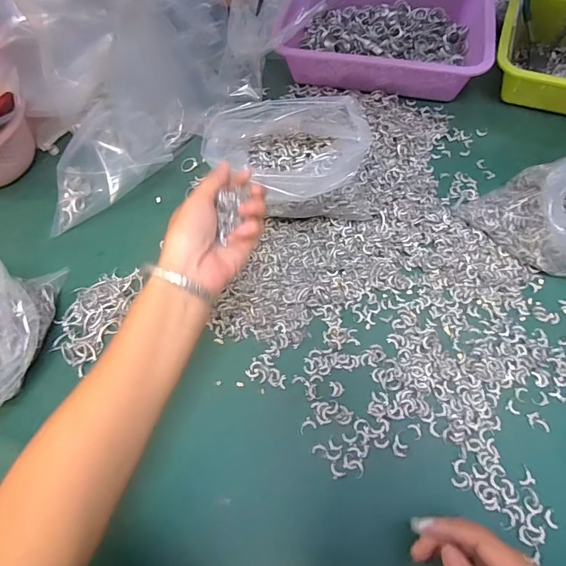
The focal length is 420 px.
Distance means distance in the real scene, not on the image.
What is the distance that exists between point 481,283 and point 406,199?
12.7 cm

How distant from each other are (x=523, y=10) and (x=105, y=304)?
2.307 feet

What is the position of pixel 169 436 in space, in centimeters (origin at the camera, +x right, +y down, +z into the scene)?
(-10.7, 14.3, 41.9)

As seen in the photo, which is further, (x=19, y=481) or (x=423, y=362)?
(x=423, y=362)

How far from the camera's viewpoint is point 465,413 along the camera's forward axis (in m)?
0.416

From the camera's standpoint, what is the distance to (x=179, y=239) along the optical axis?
12.30 inches

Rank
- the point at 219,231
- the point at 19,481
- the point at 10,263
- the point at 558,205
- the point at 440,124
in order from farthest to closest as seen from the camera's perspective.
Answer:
the point at 440,124 → the point at 10,263 → the point at 558,205 → the point at 219,231 → the point at 19,481

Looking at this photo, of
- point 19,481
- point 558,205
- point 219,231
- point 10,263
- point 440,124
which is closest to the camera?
point 19,481

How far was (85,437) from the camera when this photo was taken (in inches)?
11.17

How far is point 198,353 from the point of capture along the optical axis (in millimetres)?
457

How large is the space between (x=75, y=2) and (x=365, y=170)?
511 millimetres

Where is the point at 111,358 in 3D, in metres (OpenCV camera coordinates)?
(-0.118, 0.050, 0.300)

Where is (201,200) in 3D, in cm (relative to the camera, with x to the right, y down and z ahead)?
(-6.4, -6.6, 32.9)

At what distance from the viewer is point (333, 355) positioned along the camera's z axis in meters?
0.447

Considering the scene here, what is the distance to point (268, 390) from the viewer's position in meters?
0.439

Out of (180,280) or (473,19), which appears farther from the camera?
(473,19)

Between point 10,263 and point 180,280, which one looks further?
point 10,263

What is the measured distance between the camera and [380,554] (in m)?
0.377

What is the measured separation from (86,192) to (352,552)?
0.502 meters

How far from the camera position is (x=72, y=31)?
60.0 cm

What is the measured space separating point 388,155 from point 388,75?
0.452 feet

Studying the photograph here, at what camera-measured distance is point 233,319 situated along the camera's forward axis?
1.518 ft

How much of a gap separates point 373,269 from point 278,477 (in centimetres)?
23.2
